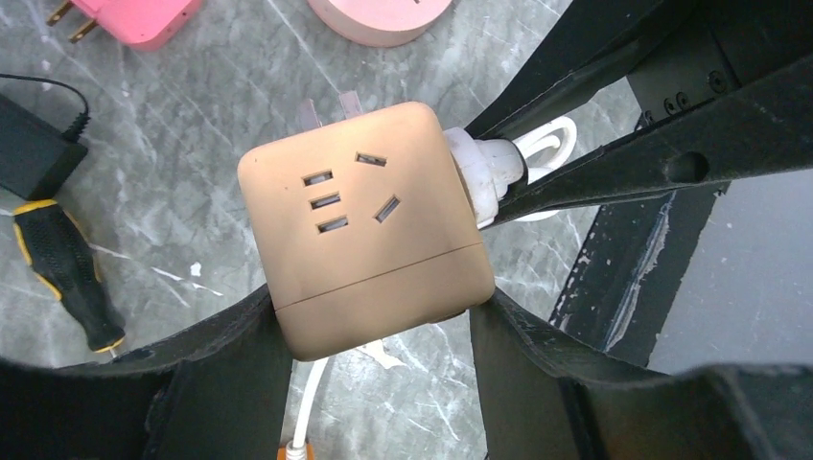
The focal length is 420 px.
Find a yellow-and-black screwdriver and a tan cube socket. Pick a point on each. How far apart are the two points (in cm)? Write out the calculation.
Yellow-and-black screwdriver: at (58, 253), depth ~ 20.3 cm
Tan cube socket: at (377, 265), depth ~ 9.9 cm
Difference across the image ~ 16.6 cm
Depth difference = 20.3 - 9.9 = 10.4 cm
Total distance = sqrt(difference across the image**2 + depth difference**2) = sqrt(16.6**2 + 10.4**2) = 19.6 cm
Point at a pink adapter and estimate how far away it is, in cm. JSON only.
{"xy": [142, 21], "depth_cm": 21.4}
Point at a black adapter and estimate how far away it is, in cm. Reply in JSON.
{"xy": [43, 152], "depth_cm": 19.8}
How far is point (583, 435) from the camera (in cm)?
5.7
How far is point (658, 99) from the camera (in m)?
0.138
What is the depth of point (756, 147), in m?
0.084
